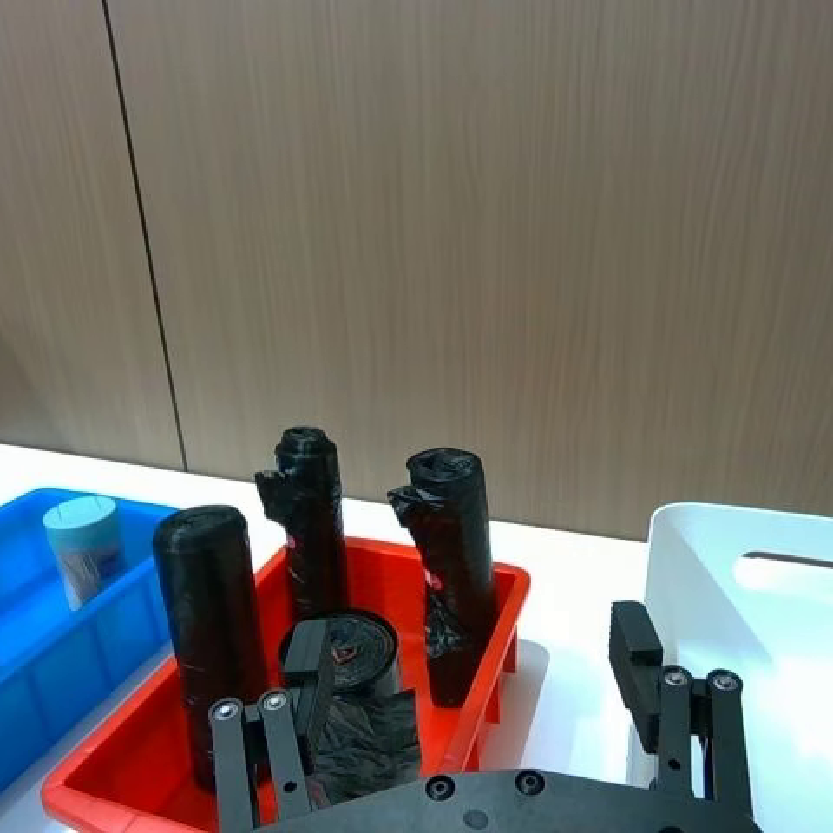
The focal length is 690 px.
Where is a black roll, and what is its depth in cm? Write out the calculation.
Pixel: (202, 545)
Endpoints: (175, 652), (260, 639)
Span in the image = √((260 - 175)² + (652 - 639)²) = 86 px
Physical span ≈ 4.2 cm
Distance from the camera = focal length · physical span / span in the image = 690 · 4.2 / 86 = 33.7 cm
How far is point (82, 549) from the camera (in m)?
0.492
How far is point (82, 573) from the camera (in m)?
0.499
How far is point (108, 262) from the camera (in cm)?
69.2
